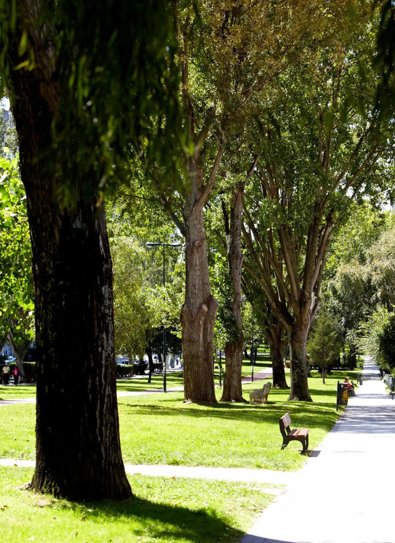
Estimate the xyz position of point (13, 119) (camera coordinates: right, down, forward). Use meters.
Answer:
(-2.06, -1.70, 9.09)

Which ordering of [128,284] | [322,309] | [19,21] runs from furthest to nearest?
[322,309], [128,284], [19,21]

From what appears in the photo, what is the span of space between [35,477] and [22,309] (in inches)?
867

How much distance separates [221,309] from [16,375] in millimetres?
29220

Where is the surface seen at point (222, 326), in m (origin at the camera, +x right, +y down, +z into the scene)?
(0.97, 2.15, 31.36)

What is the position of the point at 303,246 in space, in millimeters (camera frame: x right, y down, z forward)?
(5062, -1186, 38417)

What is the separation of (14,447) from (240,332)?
17181 mm

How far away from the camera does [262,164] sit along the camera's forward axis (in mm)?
29904

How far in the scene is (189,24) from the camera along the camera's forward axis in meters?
23.4

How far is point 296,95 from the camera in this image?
28.0 meters

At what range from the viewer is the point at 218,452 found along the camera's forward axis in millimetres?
15406

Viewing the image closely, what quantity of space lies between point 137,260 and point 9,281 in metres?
37.5

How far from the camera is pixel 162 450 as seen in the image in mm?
15336

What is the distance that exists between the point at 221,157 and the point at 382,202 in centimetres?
935

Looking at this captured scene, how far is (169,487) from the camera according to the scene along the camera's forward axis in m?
11.0

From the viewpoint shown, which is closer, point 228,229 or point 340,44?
point 340,44

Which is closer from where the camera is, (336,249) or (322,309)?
(336,249)

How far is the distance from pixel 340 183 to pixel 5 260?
16578 millimetres

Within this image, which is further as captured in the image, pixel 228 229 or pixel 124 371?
pixel 124 371

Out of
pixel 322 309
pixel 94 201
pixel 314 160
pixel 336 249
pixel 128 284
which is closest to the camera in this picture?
pixel 94 201

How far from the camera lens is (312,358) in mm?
60183

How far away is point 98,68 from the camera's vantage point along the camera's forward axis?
4266 mm

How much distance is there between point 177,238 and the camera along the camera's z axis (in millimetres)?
48535
